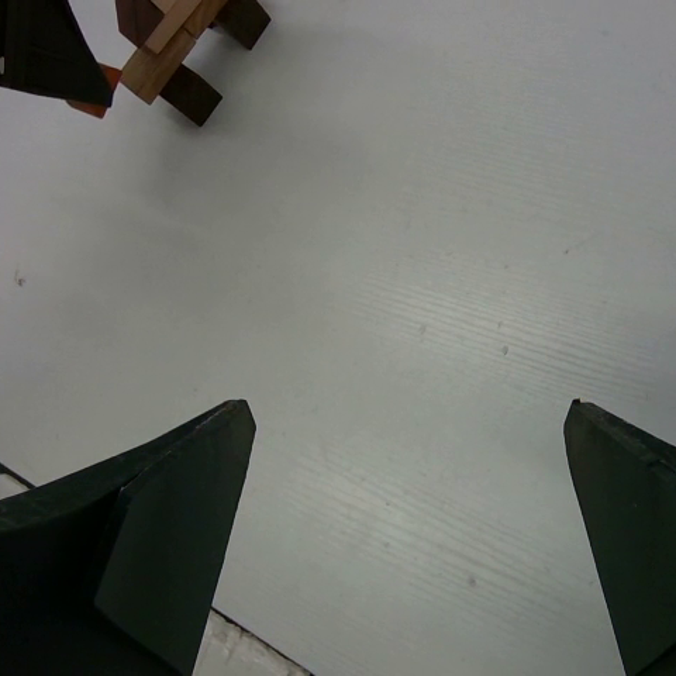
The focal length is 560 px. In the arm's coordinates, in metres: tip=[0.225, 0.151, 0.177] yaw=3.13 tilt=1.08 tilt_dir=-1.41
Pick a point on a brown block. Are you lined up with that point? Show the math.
Brown block: at (189, 92)
Spot straight below the gripper: (507, 431)
Offset right in the picture: about -0.221 m
Offset up in the picture: about 0.249 m
Picture right, in the arm's axes = (cos(yaw), sin(yaw)) = (cos(3.13), sin(3.13)) = (-1.000, 0.012)
Picture up, in the arm's axes = (-sin(yaw), cos(yaw)) = (-0.012, -1.000)
Move = offset right * picture right + offset up * picture up = -0.221 * (-1.000, 0.012) + 0.249 * (-0.012, -1.000) = (0.218, -0.252) m
Goal = tip + move = (0.225, 0.151) + (0.218, -0.252) = (0.443, -0.101) m
Length of the move = sqrt(0.218^2 + (-0.252)^2) = 0.333 m
Lined up (within 0.02 m)? 0.333 >= 0.02, so no
